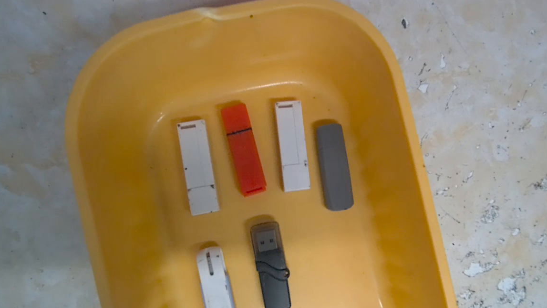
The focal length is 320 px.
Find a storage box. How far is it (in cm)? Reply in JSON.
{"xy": [304, 40], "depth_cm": 18.1}
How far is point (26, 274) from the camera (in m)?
0.199
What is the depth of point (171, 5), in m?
0.215
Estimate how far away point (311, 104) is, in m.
0.220
